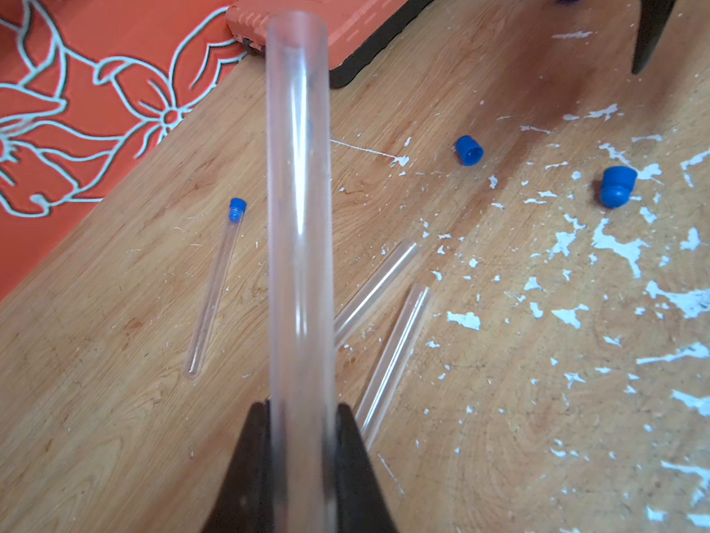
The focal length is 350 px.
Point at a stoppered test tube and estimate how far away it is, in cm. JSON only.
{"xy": [236, 210], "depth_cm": 35.1}
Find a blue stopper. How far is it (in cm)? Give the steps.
Pixel: (620, 176)
Endpoints: (611, 208), (622, 166)
Size in the image = sqrt((622 - 611)^2 + (208 - 166)^2) = 43 px
Real size ≈ 2.5 cm
Distance = focal length * real size / size in the image = 350 * 2.5 / 43 = 20.3 cm
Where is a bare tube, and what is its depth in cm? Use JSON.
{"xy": [399, 349], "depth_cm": 22.6}
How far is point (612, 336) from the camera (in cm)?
18.4
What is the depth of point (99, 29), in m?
0.458
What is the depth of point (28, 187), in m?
0.476
